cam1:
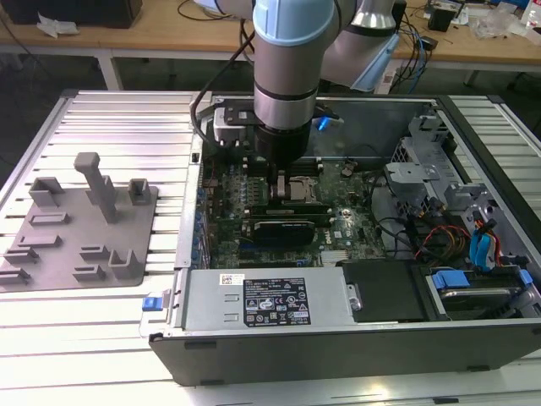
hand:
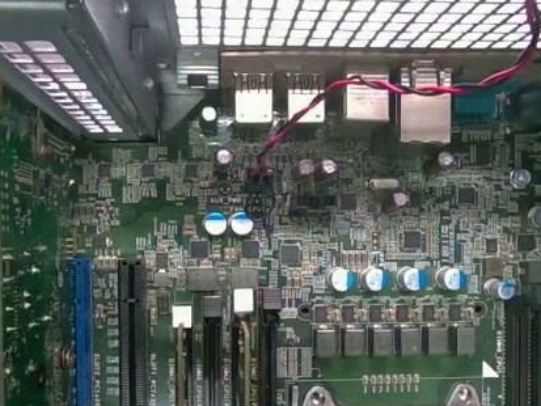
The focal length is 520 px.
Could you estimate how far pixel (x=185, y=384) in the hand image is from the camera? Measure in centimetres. 18.4
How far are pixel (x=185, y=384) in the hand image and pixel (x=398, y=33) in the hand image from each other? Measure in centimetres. 13.5
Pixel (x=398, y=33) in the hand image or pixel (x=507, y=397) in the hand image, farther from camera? pixel (x=507, y=397) in the hand image
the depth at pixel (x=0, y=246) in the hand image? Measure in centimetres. 11.4
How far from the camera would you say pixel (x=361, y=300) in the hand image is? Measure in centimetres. 19.4
